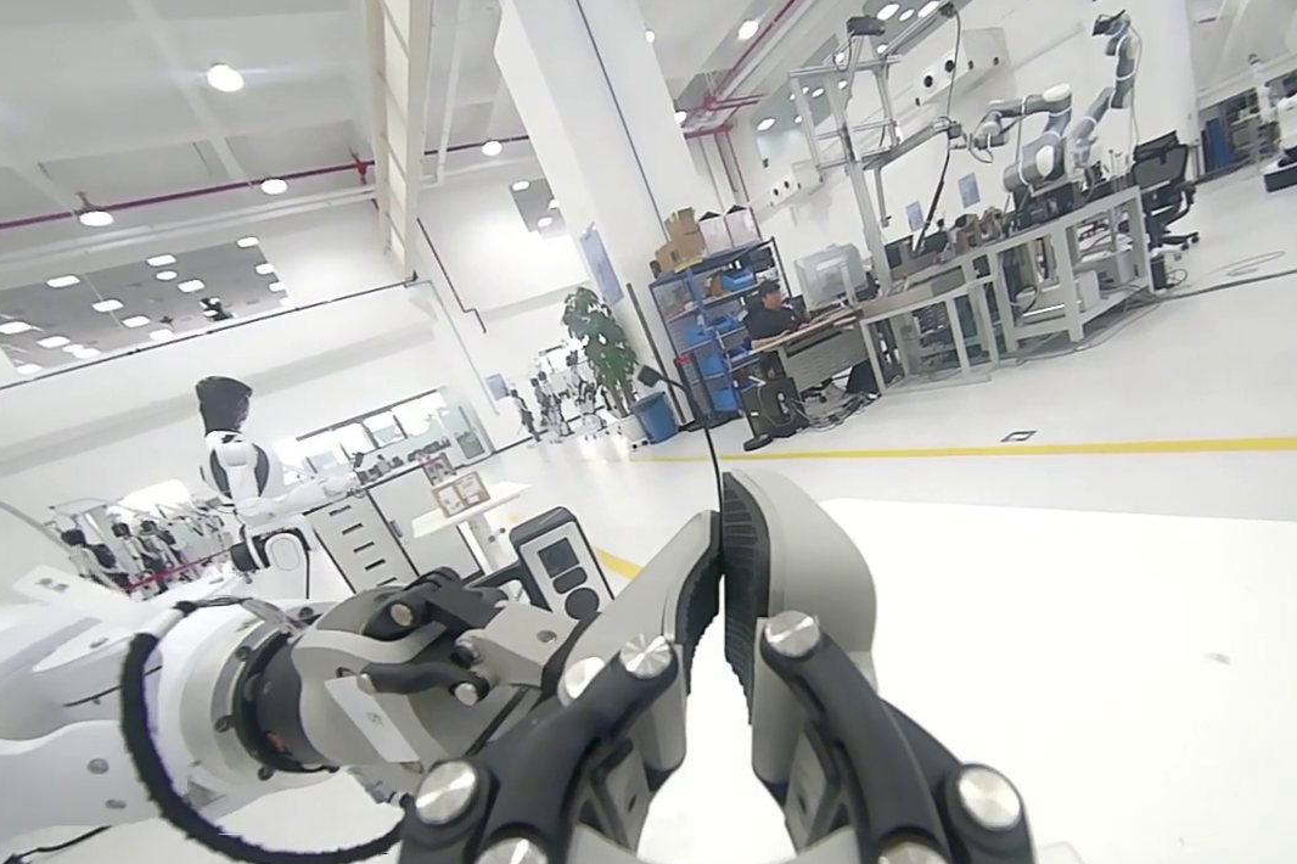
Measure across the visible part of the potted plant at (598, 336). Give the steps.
Real size ≈ 118.4 cm
Edge pixels: (572, 293), (633, 395)
Size in the image = √((633 − 572)² + (395 − 293)²) = 119 px
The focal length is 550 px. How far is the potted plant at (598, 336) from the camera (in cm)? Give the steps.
Distance = focal length × real size / size in the image = 550 × 118.4 / 119 = 547.2 cm
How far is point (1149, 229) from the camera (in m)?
4.044
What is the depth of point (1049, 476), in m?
2.113
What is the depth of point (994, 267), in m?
3.592
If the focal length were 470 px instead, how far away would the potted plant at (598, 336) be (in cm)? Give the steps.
Distance = focal length × real size / size in the image = 470 × 118.4 / 119 = 467.6 cm
